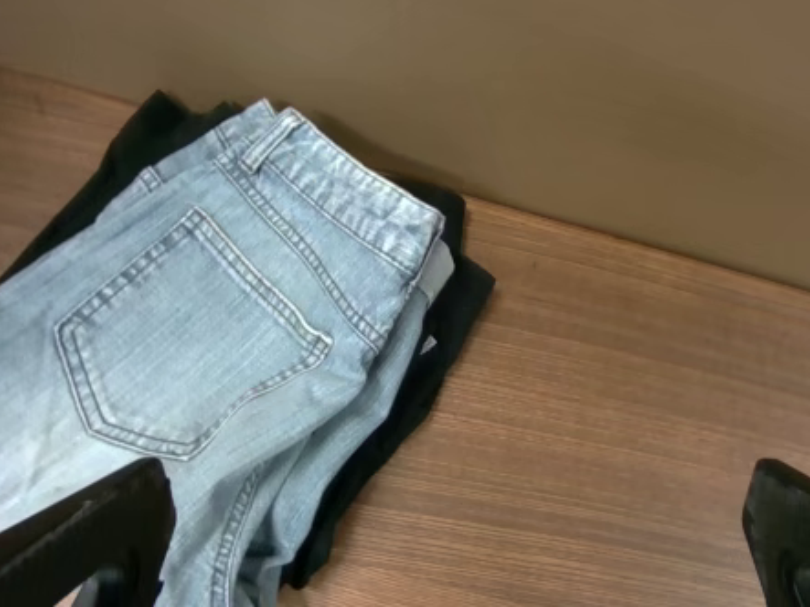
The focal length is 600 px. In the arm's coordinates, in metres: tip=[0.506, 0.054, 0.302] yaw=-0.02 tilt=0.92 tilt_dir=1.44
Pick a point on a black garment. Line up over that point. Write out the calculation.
Black garment: pixel (434, 331)
Going straight down, the gripper lands at: (387, 547)
Offset right in the image: about 0.023 m
Offset up in the image: about 0.137 m
Image right, in the arm's axes = (cos(yaw), sin(yaw)) = (cos(-0.02), sin(-0.02)) = (1.000, -0.020)
Image up, in the arm's axes = (-sin(yaw), cos(yaw)) = (0.020, 1.000)
Move = offset right * image right + offset up * image up = 0.023 * (1.000, -0.020) + 0.137 * (0.020, 1.000) = (0.026, 0.137) m
New position = tip + move = (0.506, 0.054) + (0.026, 0.137) = (0.532, 0.191) m
Length of the move = sqrt(0.026^2 + 0.137^2) = 0.139 m
Already lined up (within 0.02 m)? 0.139 >= 0.02, so no
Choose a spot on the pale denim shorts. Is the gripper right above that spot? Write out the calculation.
Pale denim shorts: pixel (225, 315)
Going straight down, the gripper lands at: (387, 547)
Offset right in the image: about -0.111 m
Offset up in the image: about 0.131 m
Image right, in the arm's axes = (cos(yaw), sin(yaw)) = (cos(-0.02), sin(-0.02)) = (1.000, -0.020)
Image up, in the arm's axes = (-sin(yaw), cos(yaw)) = (0.020, 1.000)
Move = offset right * image right + offset up * image up = -0.111 * (1.000, -0.020) + 0.131 * (0.020, 1.000) = (-0.108, 0.133) m
New position = tip + move = (0.506, 0.054) + (-0.108, 0.133) = (0.398, 0.187) m
Length of the move = sqrt((-0.108)^2 + 0.133^2) = 0.171 m
Lined up (within 0.02 m)? 0.171 >= 0.02, so no
